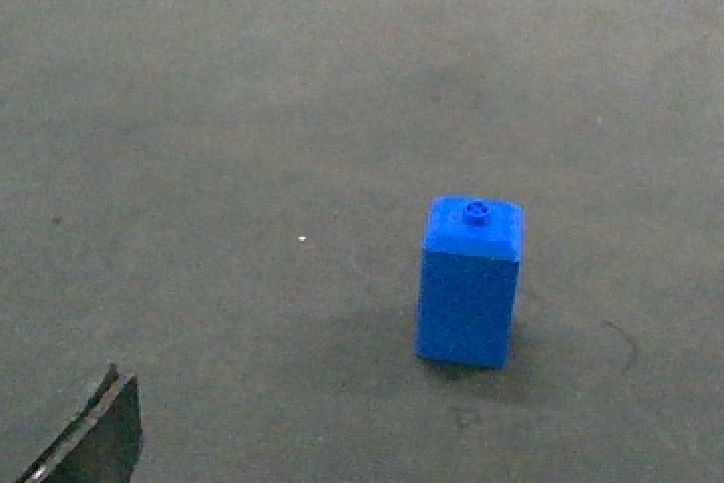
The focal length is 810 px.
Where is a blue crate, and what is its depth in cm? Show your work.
Pixel: (475, 234)
Edge pixels: (462, 363), (477, 200)
Size in the image = √((477 − 462)² + (363 − 200)²) = 164 px
Real size ≈ 8.0 cm
Distance = focal length × real size ÷ size in the image = 810 × 8.0 ÷ 164 = 39.5 cm
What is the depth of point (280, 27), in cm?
81.3
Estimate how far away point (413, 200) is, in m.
0.530
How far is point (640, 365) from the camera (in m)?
0.405
